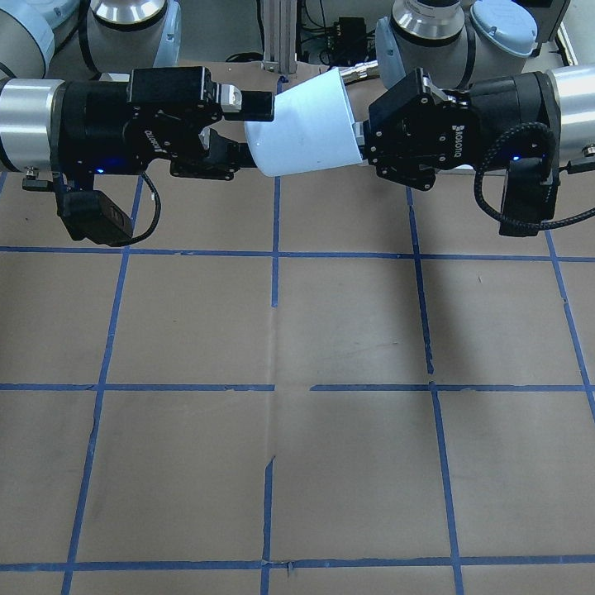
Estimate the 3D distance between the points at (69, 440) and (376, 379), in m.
0.44
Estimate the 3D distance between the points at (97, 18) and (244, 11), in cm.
163.3
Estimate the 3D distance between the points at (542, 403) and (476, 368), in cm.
10.8
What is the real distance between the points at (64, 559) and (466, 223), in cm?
80.3
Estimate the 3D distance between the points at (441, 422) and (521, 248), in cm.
35.5
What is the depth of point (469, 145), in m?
0.48
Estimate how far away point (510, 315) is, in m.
0.93
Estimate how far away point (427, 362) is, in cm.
88.1
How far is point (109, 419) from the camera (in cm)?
81.6
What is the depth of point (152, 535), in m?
0.74
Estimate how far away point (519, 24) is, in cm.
92.9
